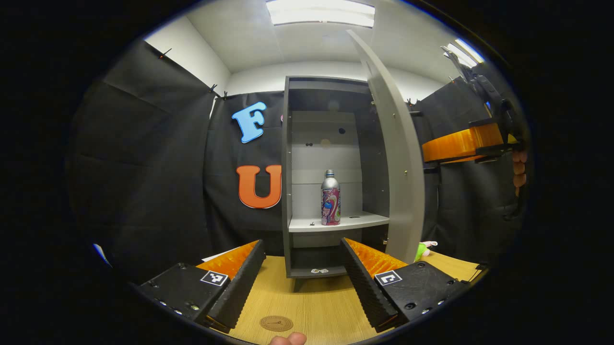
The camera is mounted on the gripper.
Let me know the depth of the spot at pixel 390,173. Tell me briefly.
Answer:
Relative to the camera, the spot at pixel 390,173 sits at a depth of 43.7cm.
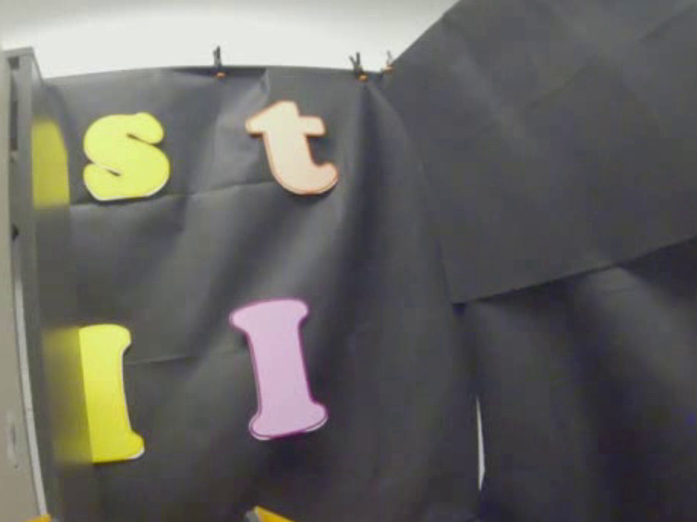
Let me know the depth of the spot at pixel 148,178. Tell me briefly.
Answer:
Relative to the camera, the spot at pixel 148,178 sits at a depth of 94.8cm.
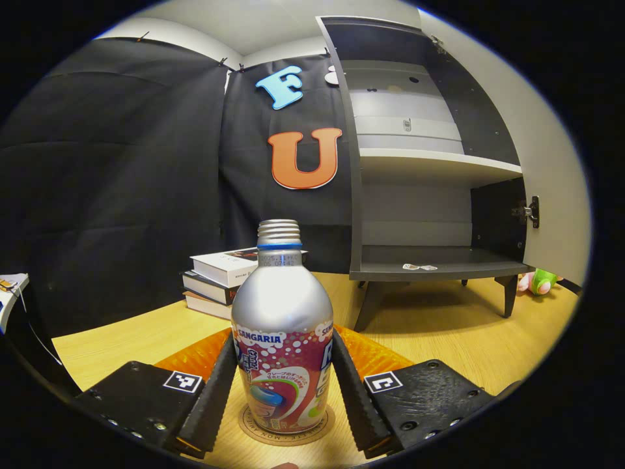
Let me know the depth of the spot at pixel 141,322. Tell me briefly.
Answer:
Relative to the camera, the spot at pixel 141,322 sits at a depth of 27.6cm.
